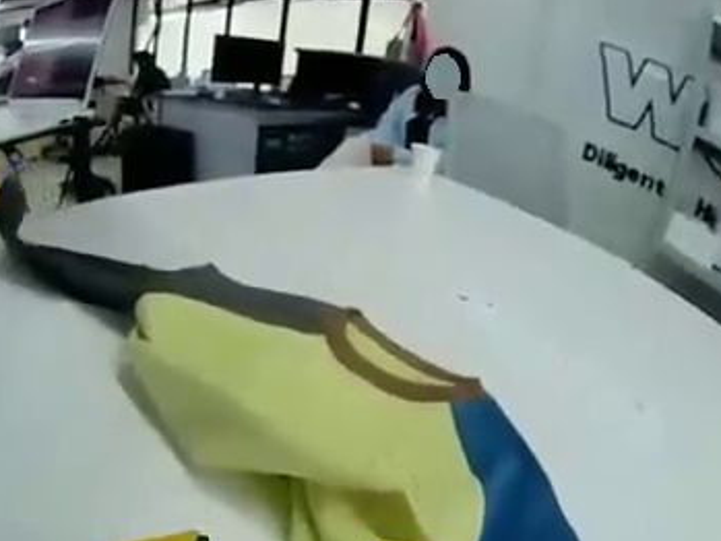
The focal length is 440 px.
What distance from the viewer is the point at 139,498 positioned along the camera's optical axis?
0.184 metres

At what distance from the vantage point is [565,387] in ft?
1.202

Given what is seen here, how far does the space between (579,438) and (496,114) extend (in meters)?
1.105

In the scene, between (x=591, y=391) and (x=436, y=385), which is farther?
(x=591, y=391)

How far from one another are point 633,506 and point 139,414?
1.182 feet

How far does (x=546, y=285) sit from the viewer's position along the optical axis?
22.90 inches

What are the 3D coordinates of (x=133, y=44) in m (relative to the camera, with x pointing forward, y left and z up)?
(4.947, 2.929, 3.330)

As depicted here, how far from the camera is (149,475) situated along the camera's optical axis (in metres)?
0.199

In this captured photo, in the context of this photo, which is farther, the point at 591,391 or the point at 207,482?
the point at 591,391

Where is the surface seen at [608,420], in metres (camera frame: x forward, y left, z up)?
(0.335, -0.231, -0.122)

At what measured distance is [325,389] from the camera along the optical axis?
294 millimetres

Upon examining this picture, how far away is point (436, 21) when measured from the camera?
2.457 metres

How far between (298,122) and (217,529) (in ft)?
7.446

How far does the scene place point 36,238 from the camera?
42.9cm

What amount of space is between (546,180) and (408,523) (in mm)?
1277

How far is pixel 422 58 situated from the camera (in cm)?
244.7

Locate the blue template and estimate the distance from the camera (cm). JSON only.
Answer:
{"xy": [527, 537], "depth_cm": 21.1}
